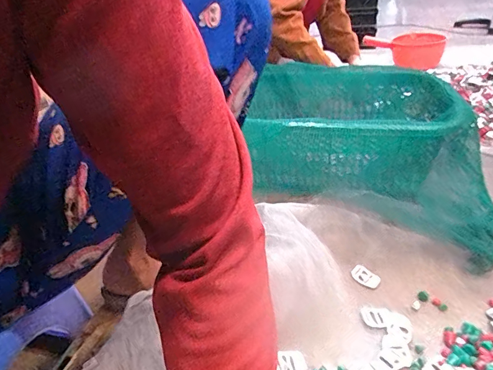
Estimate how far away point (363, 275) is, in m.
0.589
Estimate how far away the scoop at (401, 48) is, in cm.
150.3
